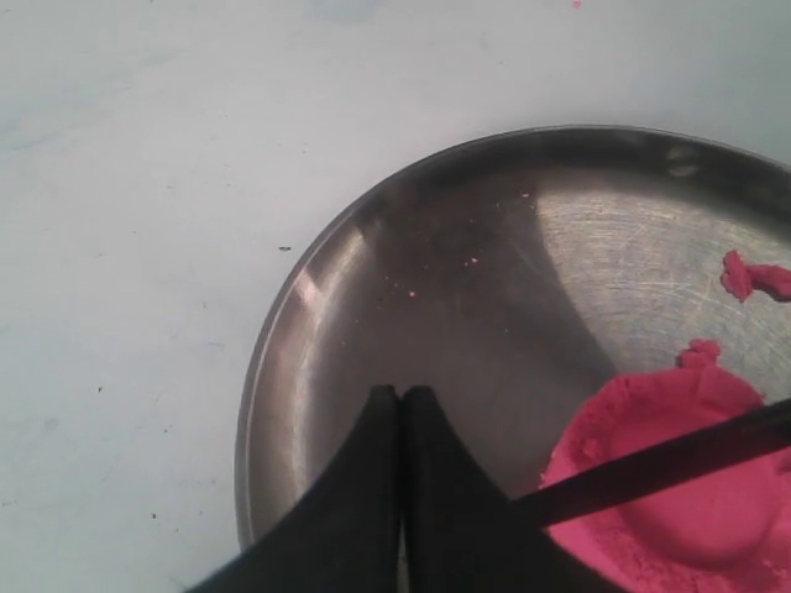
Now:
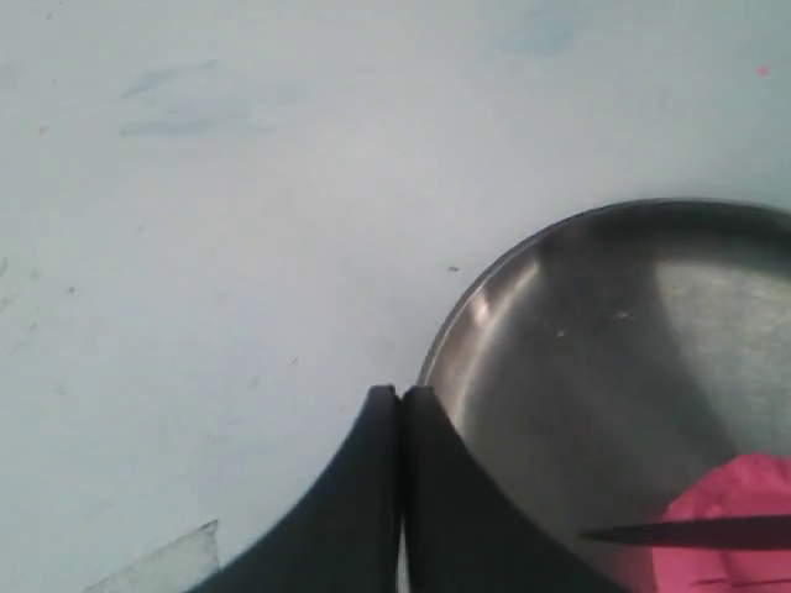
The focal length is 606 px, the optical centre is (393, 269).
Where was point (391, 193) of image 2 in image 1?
[204, 180]
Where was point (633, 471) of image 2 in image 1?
[506, 426]
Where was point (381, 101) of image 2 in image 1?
[184, 85]
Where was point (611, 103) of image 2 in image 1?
[434, 52]
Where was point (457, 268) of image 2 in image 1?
[288, 247]
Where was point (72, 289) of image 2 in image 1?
out of view
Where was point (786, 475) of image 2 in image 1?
[655, 390]
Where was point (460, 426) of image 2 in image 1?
[308, 422]
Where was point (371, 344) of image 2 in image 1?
[194, 352]
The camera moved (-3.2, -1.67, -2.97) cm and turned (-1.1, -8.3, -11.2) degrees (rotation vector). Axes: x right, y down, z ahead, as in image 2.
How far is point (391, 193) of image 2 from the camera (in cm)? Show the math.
Match in image 1: (204, 180)
Lens distortion: small
Corrected for the turn = (204, 180) rotated by (1.1, 8.3, 11.2) degrees = (317, 145)
Disparity in x = 317 - 391 = -74 px
Pixels from centre = 317 - 393 = -76 px
Depth = (focal length · move right - pixels from centre · move ahead) / disparity = (606 · (-3.2) - (-76) · (-2.97)) / (-74) = (-1939.2 - 225.72) / (-74) = -2164.92 / (-74) = 29.3 cm
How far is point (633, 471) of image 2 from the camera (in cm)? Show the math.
Match in image 1: (506, 426)
Lens distortion: small
Corrected for the turn = (506, 426) rotated by (1.1, 8.3, 11.2) degrees = (565, 447)
Disparity in x = 565 - 633 = -68 px
Pixels from centre = 565 - 393 = 172 px
Depth = (focal length · move right - pixels from centre · move ahead) / disparity = (606 · (-3.2) - 172 · (-2.97)) / (-68) = (-1939.2 - (-510.84)) / (-68) = -1428.36 / (-68) = 21.0 cm
